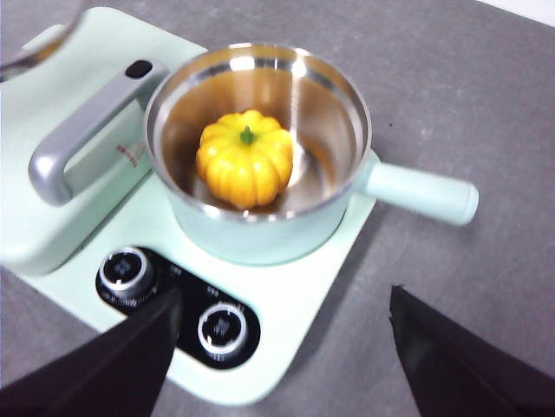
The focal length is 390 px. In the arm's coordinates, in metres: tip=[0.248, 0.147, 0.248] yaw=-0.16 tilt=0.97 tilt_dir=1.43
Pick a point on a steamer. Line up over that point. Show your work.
Steamer: at (282, 236)
Going straight down, the gripper lands at: (289, 405)
Gap right in the image ≈ -0.005 m
Gap up in the image ≈ 0.085 m
Image right, in the arm's axes = (cos(yaw), sin(yaw)) = (cos(-0.16), sin(-0.16)) = (0.987, -0.159)
Image up, in the arm's axes = (-sin(yaw), cos(yaw)) = (0.159, 0.987)
Move = gap right · image right + gap up · image up = -0.005 · (0.987, -0.159) + 0.085 · (0.159, 0.987) = (0.009, 0.085) m
New position = tip + move = (0.248, 0.147) + (0.009, 0.085) = (0.257, 0.232) m
Length of the move = √(0.009² + 0.085²) = 0.085 m
Already lined up (within 0.02 m)? 0.085 ≥ 0.02, so no
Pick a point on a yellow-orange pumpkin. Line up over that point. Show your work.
Yellow-orange pumpkin: at (244, 157)
Going straight down, the gripper lands at: (289, 405)
Gap right in the image ≈ -0.033 m
Gap up in the image ≈ 0.150 m
Image right, in the arm's axes = (cos(yaw), sin(yaw)) = (cos(-0.16), sin(-0.16)) = (0.987, -0.159)
Image up, in the arm's axes = (-sin(yaw), cos(yaw)) = (0.159, 0.987)
Move = gap right · image right + gap up · image up = -0.033 · (0.987, -0.159) + 0.150 · (0.159, 0.987) = (-0.009, 0.153) m
New position = tip + move = (0.248, 0.147) + (-0.009, 0.153) = (0.239, 0.300) m
Length of the move = √((-0.009)² + 0.153²) = 0.153 m
Already lined up (within 0.02 m)? 0.153 ≥ 0.02, so no
